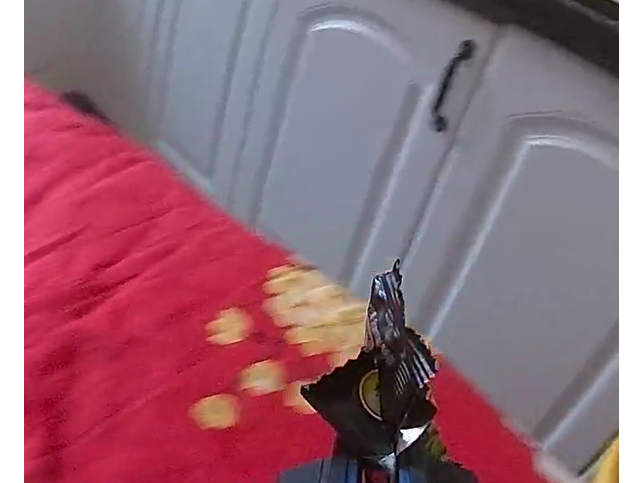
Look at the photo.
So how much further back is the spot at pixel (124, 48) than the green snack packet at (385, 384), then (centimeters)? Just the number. 117.0
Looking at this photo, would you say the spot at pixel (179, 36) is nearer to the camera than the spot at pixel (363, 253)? No
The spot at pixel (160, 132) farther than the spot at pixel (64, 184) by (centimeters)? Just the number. 91.3
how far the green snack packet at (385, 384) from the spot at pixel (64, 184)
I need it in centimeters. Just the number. 28.5
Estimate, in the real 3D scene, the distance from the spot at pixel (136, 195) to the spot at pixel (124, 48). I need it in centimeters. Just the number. 112.6
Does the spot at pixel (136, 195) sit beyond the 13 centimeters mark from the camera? Yes
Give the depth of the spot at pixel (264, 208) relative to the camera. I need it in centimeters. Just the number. 101.5
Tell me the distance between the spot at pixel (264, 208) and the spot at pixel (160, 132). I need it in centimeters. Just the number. 39.7
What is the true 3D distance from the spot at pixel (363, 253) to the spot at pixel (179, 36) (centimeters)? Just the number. 62.7
